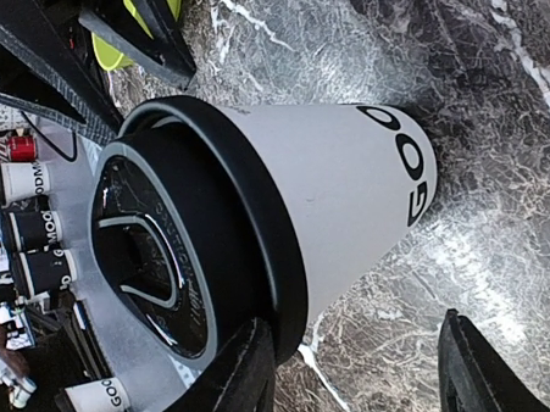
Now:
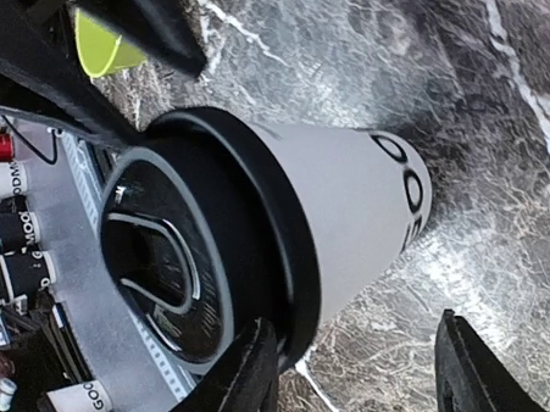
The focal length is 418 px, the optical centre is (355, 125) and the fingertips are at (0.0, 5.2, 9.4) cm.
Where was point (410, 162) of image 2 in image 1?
[404, 128]
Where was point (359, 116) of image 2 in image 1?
[362, 97]
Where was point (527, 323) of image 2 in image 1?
[537, 310]
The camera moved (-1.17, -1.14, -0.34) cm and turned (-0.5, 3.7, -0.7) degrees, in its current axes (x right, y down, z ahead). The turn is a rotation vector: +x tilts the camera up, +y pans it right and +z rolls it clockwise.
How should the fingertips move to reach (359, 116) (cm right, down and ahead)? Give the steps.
Same point in image 1: (362, 97)
Lens distortion: small
Without the rotation = (362, 97) rotated by (0.5, -3.7, 0.7) degrees = (335, 93)
Disparity in x = 335 - 359 = -24 px
Pixels from centre = 335 - 355 = -20 px
Depth = (focal length * move right - pixels from centre * move ahead) / disparity = (418 * (-1.17) - (-20) * (-0.34)) / (-24) = (-489.06 - 6.8) / (-24) = -495.86 / (-24) = 20.7 cm
Right of the camera = (x - centre x) * depth / focal length = (359 - 355) * 20.7 / 418 = 0.2 cm
Down from the camera = (y - centre y) * depth / focal length = (116 - 125) * 20.7 / 418 = -0.4 cm
Offset = (right, down, depth) - fingertips = (0.2, -0.4, 20.7) - (0.0, 5.2, 9.4) = (0.2, -5.6, 11.3) cm
Between the fingers? no
